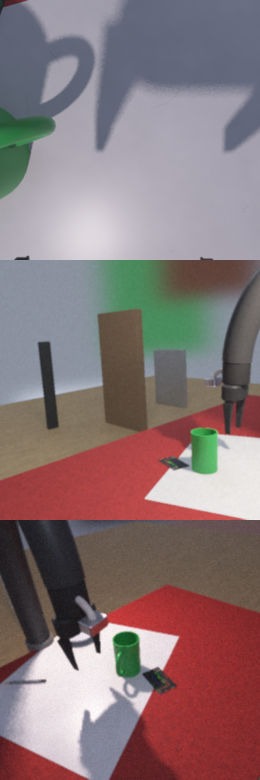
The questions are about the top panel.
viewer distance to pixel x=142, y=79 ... 0.202 m.
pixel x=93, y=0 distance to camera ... 0.201 m.
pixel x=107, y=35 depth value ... 0.202 m.
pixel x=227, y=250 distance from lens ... 0.206 m.
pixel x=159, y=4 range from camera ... 0.199 m.
